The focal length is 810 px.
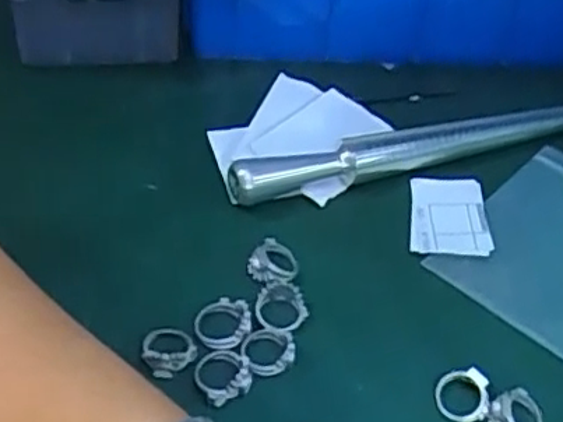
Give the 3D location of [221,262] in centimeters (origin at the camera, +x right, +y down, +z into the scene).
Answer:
(-2.7, 2.3, 37.1)

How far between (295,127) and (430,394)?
6.41 inches

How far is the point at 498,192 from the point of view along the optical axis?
0.417 meters

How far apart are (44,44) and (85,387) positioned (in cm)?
28.6

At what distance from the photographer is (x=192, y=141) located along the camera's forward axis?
423 millimetres

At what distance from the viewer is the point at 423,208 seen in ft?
1.341

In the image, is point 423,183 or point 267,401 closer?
point 267,401

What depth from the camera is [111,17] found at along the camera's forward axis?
18.14 inches

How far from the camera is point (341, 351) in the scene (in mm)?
349

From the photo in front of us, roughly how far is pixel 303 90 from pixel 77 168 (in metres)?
0.134

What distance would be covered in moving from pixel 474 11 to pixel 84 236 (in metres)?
0.258

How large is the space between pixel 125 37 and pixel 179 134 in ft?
0.268

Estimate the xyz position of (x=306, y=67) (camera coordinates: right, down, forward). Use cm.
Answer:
(1.5, -8.7, 49.1)

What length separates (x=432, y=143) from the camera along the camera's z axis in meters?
0.421

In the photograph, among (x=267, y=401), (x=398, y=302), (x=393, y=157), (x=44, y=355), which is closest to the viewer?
(x=44, y=355)

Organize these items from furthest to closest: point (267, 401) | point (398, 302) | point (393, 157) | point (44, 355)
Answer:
point (393, 157) → point (398, 302) → point (267, 401) → point (44, 355)

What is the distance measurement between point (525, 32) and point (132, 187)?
25.0 centimetres

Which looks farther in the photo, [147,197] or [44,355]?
[147,197]

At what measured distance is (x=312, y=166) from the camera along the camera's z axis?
0.404m

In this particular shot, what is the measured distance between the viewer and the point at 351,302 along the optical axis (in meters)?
0.370

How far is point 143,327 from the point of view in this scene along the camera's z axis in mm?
345

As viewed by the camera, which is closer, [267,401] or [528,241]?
[267,401]

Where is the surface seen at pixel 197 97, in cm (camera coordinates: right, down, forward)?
(-4.8, -6.5, 45.6)
